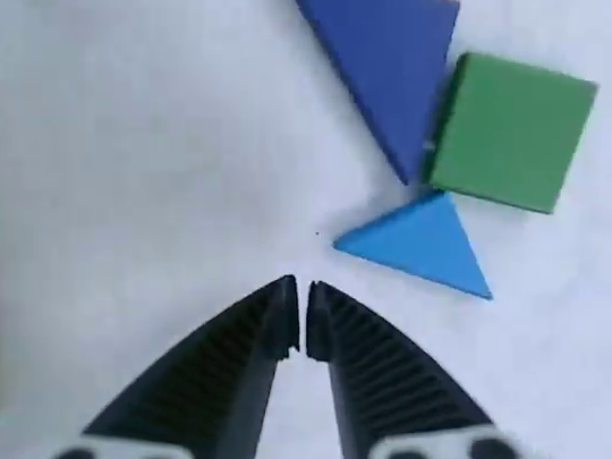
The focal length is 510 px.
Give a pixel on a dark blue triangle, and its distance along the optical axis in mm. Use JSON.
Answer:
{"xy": [387, 45], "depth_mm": 131}

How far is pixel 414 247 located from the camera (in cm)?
14.2

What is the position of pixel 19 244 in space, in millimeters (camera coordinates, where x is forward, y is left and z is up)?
(154, 84, -4)

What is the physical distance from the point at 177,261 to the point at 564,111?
115 mm

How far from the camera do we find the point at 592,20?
13.4cm

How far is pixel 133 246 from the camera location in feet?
0.502

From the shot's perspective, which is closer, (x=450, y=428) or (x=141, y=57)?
(x=450, y=428)

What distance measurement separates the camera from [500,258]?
0.491 ft

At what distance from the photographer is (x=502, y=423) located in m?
0.161

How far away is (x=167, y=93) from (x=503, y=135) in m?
0.092

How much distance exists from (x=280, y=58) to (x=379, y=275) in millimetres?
68

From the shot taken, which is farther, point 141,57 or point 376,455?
point 141,57

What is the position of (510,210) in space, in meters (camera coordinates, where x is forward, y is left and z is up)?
(0.146, -0.059, 0.006)

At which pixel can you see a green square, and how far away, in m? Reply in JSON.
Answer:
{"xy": [511, 128], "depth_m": 0.133}

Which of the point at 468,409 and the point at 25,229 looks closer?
the point at 468,409

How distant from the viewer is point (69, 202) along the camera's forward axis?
15.1 cm

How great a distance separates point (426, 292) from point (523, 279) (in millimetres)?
29

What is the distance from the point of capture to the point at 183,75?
0.142 meters

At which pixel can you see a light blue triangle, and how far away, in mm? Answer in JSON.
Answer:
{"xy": [421, 246], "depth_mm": 142}

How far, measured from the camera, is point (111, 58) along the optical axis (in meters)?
0.141
